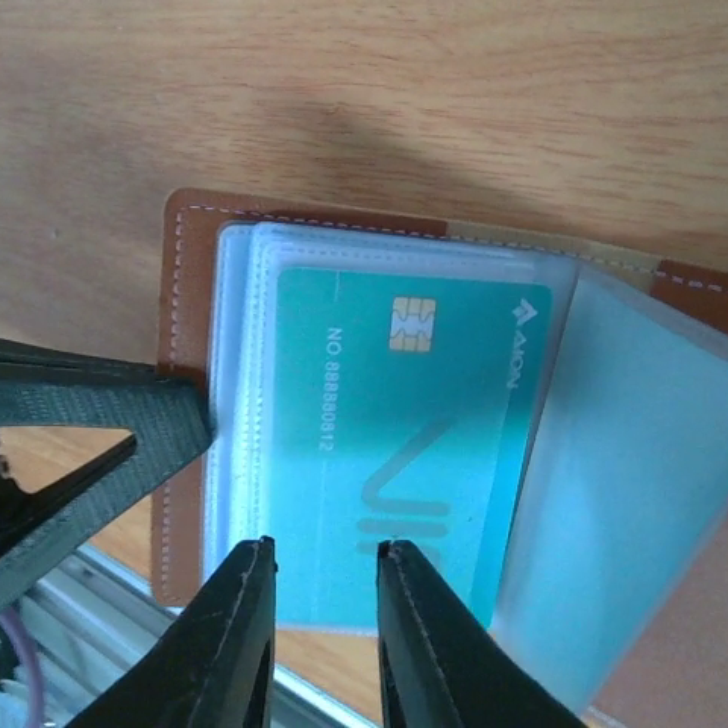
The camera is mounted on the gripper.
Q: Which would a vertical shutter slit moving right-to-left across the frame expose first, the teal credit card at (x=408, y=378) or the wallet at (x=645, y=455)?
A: the wallet
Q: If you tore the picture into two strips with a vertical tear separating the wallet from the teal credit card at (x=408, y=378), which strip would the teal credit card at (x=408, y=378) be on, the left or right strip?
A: left
